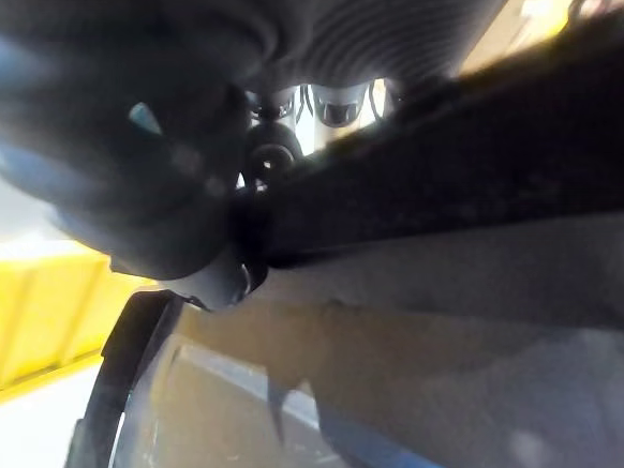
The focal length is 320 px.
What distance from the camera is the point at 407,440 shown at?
102 millimetres

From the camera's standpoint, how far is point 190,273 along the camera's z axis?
8.1cm

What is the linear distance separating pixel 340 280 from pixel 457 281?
0.033 meters

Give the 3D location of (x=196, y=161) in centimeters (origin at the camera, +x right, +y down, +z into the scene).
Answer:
(-2.2, -1.4, 6.2)

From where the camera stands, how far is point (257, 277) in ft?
0.349

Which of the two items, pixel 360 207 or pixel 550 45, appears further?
pixel 360 207

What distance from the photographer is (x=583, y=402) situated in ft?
0.227

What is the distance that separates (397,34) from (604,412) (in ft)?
0.285

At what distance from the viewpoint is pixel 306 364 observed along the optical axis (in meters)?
0.119

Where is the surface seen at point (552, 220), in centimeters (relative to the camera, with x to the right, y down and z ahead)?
(4.2, -0.2, 5.8)

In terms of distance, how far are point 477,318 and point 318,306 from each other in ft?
0.169

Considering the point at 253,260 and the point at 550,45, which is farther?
the point at 253,260

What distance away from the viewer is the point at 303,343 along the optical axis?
0.394 ft

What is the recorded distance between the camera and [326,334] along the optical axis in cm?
11.5

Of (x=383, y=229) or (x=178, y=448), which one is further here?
(x=178, y=448)

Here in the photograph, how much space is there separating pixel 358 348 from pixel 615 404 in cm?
6.3

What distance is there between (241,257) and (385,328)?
0.161 ft

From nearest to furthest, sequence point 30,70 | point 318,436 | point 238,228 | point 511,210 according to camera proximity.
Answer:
point 30,70
point 511,210
point 238,228
point 318,436

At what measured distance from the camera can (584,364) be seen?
68mm

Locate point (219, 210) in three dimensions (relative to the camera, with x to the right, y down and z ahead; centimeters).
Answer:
(-2.2, -0.6, 7.6)

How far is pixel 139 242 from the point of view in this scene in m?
0.067

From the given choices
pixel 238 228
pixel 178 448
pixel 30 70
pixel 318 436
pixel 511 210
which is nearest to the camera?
pixel 30 70
